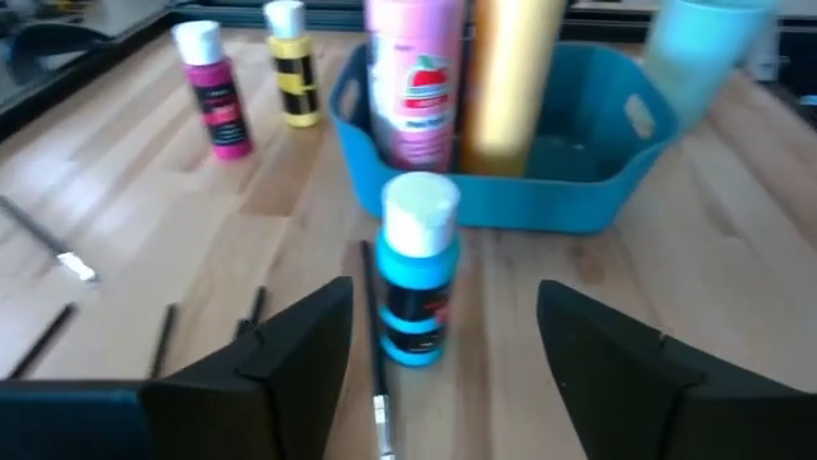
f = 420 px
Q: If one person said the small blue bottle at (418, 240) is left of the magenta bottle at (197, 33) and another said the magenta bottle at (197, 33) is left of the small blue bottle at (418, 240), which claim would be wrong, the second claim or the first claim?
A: the first claim
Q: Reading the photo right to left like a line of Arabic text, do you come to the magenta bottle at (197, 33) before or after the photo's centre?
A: after
